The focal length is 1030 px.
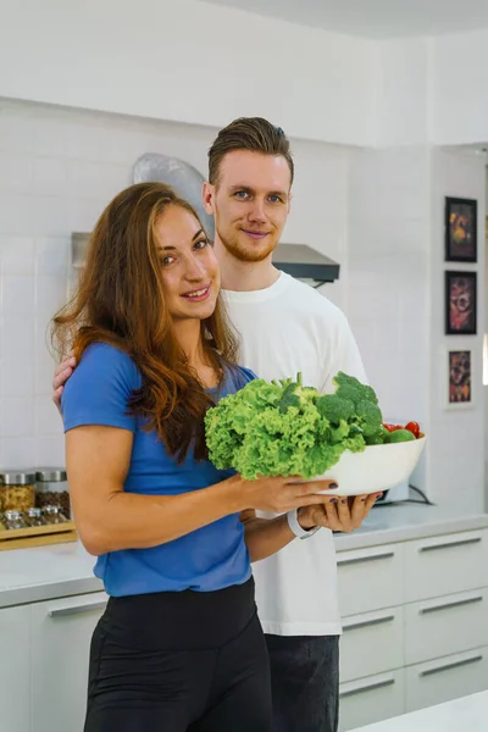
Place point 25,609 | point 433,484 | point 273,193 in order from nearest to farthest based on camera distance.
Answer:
point 273,193
point 25,609
point 433,484

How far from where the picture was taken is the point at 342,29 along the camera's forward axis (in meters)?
3.68

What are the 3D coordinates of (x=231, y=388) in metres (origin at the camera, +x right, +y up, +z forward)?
(-0.02, -0.04, 1.77)

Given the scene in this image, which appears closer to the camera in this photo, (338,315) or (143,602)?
(143,602)

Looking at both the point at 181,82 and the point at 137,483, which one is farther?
the point at 181,82

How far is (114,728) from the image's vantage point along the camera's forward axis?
1510 mm

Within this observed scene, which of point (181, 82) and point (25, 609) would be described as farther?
point (181, 82)

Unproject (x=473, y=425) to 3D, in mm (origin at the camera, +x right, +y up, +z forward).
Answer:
(890, -229, 3975)

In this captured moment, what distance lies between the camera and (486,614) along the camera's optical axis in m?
3.61

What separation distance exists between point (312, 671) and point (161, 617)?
0.63m

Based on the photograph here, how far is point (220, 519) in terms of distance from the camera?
1644 millimetres

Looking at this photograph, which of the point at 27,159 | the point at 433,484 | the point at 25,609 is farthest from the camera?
the point at 433,484

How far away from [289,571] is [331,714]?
0.32 metres

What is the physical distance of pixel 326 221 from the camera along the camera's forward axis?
12.8 feet

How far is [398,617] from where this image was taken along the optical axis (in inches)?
131

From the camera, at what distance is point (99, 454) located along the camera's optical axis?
1.52m

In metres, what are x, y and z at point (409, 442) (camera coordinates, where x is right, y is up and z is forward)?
(0.25, -0.12, 1.57)

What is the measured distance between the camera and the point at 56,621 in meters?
2.57

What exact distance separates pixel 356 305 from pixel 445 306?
1.10 ft

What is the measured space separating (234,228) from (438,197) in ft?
6.38

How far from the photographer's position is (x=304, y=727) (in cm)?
210

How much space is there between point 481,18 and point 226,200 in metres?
1.95

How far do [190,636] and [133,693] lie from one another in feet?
0.39
